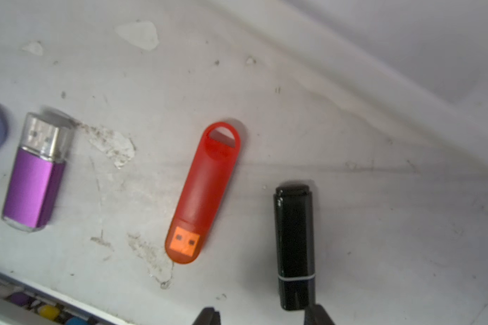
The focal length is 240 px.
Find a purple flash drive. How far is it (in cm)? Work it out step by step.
Position in the image: (47, 134)
Edges: (21, 229), (53, 112)
Size in the image = sqrt((53 - 21)**2 + (229 - 112)**2) = 121 px
Physical size ~ 5.2 cm
Depth = focal length * physical size / size in the image = 240 * 5.2 / 121 = 10.3 cm
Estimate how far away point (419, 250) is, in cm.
12.0
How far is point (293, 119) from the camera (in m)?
0.107
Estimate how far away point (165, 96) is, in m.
0.105
